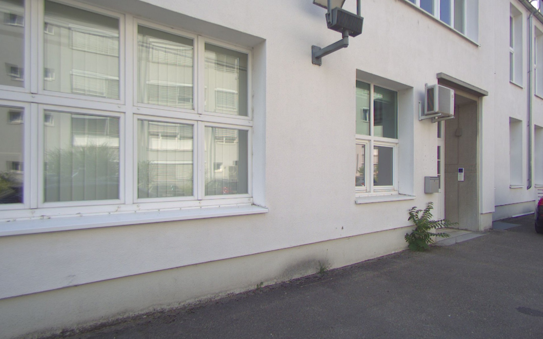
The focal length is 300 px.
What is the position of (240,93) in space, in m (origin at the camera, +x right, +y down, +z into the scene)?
(-0.47, -1.09, 4.43)

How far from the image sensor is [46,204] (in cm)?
281

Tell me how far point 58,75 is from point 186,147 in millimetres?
1502

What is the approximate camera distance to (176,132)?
3.89 meters

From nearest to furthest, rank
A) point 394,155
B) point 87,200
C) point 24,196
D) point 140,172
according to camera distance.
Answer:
point 24,196 → point 87,200 → point 140,172 → point 394,155

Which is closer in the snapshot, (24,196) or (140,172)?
(24,196)

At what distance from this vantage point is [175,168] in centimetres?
388

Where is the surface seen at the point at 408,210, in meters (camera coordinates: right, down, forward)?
(2.69, 0.78, 5.84)

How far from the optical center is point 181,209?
3.54m

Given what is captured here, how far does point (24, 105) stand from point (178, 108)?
1431 millimetres

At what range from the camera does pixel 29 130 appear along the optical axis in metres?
2.74

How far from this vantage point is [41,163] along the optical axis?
119 inches

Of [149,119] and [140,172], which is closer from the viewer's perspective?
[149,119]

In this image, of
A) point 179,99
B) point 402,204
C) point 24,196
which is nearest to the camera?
point 24,196

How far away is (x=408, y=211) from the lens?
230 inches

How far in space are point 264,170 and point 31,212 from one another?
2.44 m

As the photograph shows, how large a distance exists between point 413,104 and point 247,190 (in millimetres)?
3964

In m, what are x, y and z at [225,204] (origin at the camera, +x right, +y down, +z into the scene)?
(-0.61, 0.44, 3.90)

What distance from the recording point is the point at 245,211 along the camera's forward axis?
3620 mm

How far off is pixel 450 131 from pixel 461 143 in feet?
1.38

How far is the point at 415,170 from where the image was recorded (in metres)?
5.98

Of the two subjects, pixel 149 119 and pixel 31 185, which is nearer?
pixel 31 185

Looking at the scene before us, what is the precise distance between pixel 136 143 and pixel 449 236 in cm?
694
